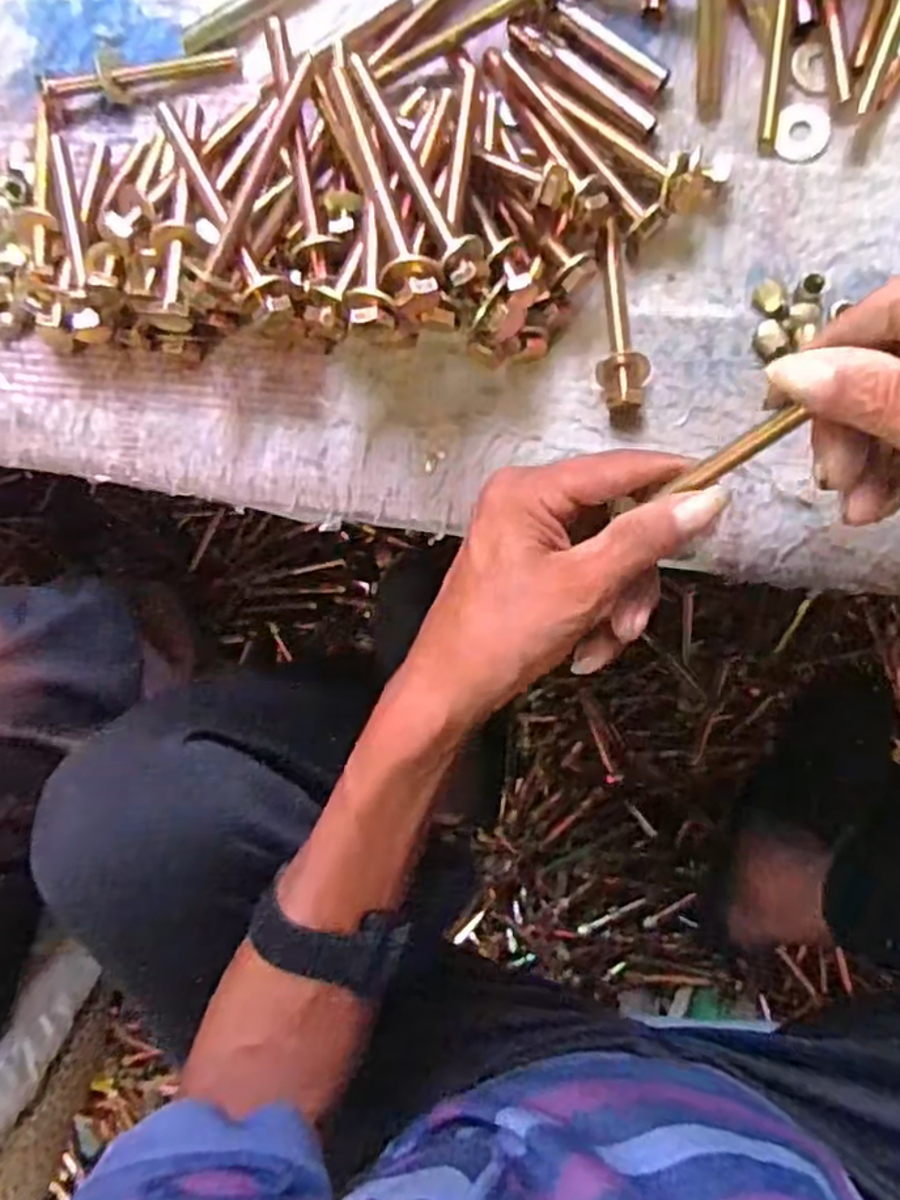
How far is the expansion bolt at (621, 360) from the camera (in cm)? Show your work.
Opposite edges: (614, 220), (614, 428)
True span ≈ 9.6 cm
Span in pixels = 428 - 220 = 208 px
Focal length ≈ 780 px
Depth = focal length * true span / span in pixels = 780 * 9.6 / 208 = 36.0 cm
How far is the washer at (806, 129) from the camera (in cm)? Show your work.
Opposite edges: (802, 101), (802, 163)
True span ≈ 2.8 cm
Span in pixels = 163 - 101 = 62 px
Depth = focal length * true span / span in pixels = 780 * 2.8 / 62 = 35.2 cm
